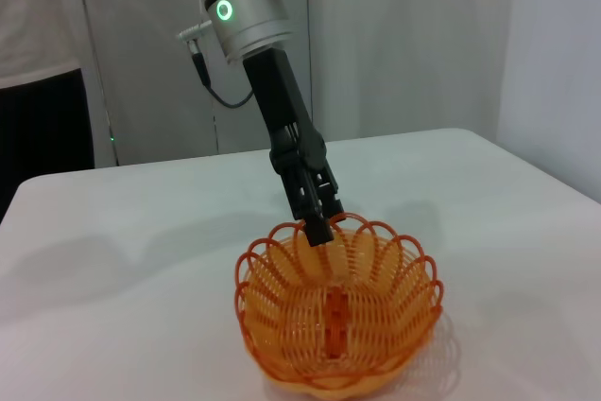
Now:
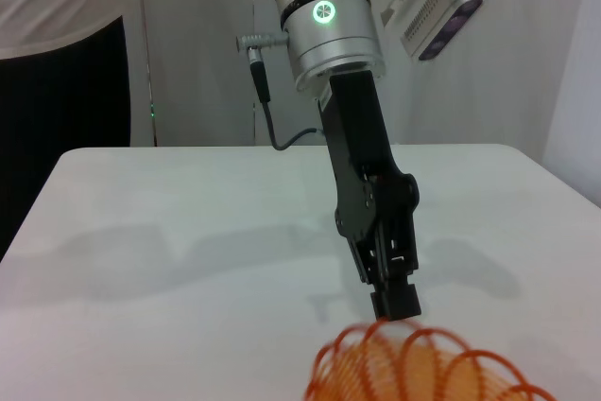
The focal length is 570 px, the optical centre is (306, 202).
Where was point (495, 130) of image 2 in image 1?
[448, 114]
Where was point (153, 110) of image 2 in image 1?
[112, 134]
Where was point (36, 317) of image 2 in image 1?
[8, 340]
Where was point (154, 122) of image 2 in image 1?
[114, 146]
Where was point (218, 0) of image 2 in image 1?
[166, 17]
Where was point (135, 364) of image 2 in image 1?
[112, 373]
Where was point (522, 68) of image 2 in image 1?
[466, 52]
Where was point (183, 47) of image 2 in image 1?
[136, 68]
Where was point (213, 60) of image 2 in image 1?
[167, 77]
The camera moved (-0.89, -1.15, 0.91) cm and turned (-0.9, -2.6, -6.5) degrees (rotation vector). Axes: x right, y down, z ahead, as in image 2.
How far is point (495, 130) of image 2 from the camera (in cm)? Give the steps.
Same point in image 1: (448, 114)
Lens distortion: small
Corrected for the turn = (448, 114) rotated by (0.9, 2.6, 6.5) degrees = (486, 122)
Shift in x = 486 - 495 = -9 px, too small to triangulate
Depth ≈ 80.3 cm
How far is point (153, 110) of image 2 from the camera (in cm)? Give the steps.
Same point in image 1: (112, 134)
Lens distortion: small
Corrected for the turn = (112, 134) rotated by (0.9, 2.6, 6.5) degrees = (149, 106)
Shift in x = 149 - 153 = -4 px, too small to triangulate
Depth ≈ 140.6 cm
